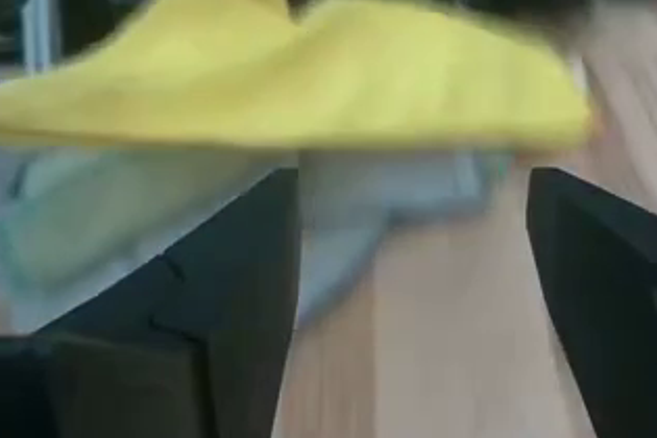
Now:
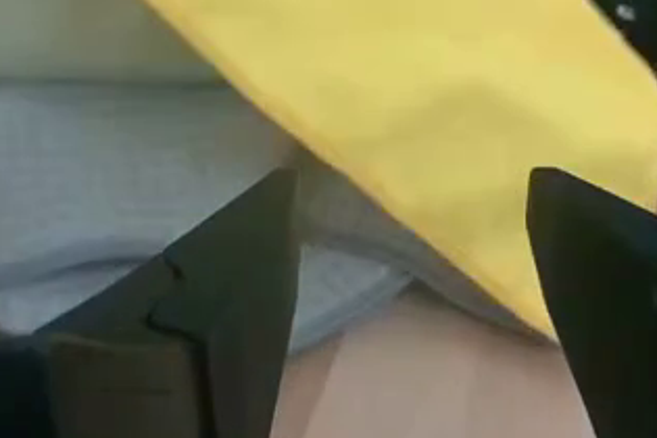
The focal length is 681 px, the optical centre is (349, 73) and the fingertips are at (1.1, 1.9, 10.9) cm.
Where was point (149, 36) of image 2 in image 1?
[201, 161]
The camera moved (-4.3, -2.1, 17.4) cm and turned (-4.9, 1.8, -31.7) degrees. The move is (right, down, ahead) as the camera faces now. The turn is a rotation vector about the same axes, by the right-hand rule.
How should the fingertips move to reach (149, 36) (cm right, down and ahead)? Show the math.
Match in image 1: (201, 161)
Lens distortion: small, but there's too little parallax to triangulate reliably
Depth ≈ 22.5 cm
Right of the camera = (x - centre x) × depth / focal length = (149 - 349) × 22.5 / 681 = -6.6 cm
Down from the camera = (y - centre y) × depth / focal length = (36 - 73) × 22.5 / 681 = -1.2 cm
Offset = (right, down, depth) - fingertips = (-6.6, -1.2, 22.5) - (1.1, 1.9, 10.9) = (-7.7, -3.1, 11.6) cm
Between the fingers? no
